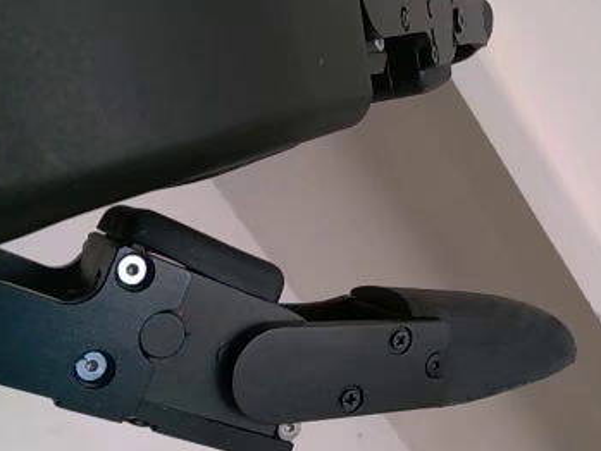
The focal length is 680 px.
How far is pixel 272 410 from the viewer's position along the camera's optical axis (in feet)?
0.295

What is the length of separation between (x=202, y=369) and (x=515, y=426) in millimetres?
661

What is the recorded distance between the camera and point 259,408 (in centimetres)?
8.9

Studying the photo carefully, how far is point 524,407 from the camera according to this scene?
2.204ft

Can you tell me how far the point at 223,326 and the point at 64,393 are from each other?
0.021m

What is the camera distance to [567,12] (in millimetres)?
598

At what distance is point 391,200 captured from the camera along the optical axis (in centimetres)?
64.8

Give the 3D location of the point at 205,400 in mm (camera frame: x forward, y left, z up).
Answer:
(87, 12, -23)

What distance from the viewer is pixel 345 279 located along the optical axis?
2.186ft

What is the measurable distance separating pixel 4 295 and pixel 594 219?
634 millimetres

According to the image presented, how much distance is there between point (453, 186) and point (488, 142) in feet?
0.169

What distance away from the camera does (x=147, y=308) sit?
0.269ft

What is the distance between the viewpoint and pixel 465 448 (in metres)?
0.681

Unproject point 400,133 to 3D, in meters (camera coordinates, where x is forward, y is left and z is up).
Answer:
(0.633, -0.093, 0.085)

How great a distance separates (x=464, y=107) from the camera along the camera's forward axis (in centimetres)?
61.5

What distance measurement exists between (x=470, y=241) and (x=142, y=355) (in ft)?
1.950

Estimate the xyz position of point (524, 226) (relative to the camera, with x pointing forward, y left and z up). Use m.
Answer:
(0.634, -0.211, -0.001)
